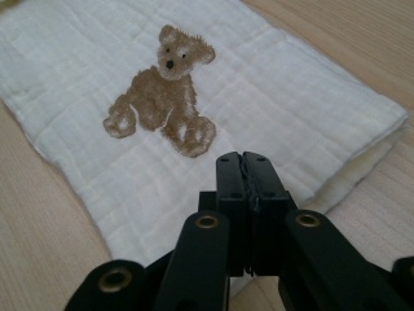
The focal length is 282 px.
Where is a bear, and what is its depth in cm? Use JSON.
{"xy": [164, 97], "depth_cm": 16.2}
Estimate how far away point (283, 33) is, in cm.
17.5
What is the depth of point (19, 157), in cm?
15.2
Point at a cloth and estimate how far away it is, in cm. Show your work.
Pixel: (267, 97)
Opposite edges: (26, 133), (402, 133)
Apparent size = 402 - 26 = 376 px
True size: about 20.3 cm
Depth = focal length * true size / apparent size = 282 * 20.3 / 376 = 15.2 cm
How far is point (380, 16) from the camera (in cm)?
17.8
